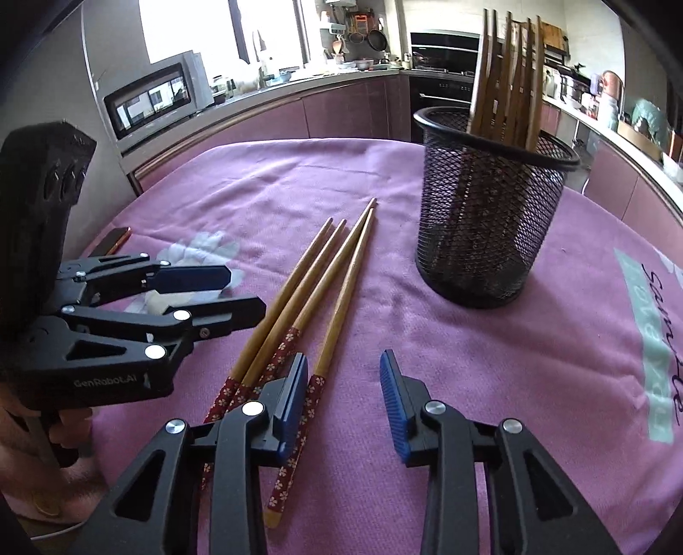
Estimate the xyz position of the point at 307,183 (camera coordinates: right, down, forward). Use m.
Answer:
(-0.037, -0.117, 0.259)

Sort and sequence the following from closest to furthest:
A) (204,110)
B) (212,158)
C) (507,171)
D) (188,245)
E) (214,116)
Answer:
(507,171) < (188,245) < (212,158) < (214,116) < (204,110)

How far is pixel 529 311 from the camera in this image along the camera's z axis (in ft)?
0.434

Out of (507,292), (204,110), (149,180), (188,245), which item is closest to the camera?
(507,292)

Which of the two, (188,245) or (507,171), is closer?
(507,171)

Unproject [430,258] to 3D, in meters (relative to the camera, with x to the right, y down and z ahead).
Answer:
(0.052, -0.021, 0.147)

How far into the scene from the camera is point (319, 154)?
0.999ft

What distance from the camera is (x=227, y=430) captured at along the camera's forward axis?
0.065 metres

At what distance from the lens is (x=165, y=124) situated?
528 mm

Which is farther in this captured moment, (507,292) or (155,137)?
(155,137)

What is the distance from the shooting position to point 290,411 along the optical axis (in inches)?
3.15

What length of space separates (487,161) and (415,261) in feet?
0.314

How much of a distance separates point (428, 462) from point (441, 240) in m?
0.106

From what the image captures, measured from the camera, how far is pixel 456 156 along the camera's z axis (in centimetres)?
9.0

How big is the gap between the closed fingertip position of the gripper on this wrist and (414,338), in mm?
40

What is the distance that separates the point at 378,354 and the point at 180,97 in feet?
2.976

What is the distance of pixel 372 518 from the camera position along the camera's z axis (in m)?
0.080

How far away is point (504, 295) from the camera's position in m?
0.133

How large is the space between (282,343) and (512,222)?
12.9 cm

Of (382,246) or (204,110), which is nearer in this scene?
(382,246)

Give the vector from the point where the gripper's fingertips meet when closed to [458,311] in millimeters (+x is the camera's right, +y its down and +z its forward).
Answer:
(66, -27, 12)

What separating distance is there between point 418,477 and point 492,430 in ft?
0.142

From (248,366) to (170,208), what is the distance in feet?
0.930

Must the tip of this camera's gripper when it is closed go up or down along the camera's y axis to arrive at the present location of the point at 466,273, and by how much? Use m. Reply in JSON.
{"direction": "up", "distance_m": 0.048}

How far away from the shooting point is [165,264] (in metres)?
0.141

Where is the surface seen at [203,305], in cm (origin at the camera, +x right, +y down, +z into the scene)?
(-6.4, 0.5, 10.9)

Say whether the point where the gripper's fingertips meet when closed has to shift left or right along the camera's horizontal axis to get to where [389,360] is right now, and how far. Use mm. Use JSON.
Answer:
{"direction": "right", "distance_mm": 19}
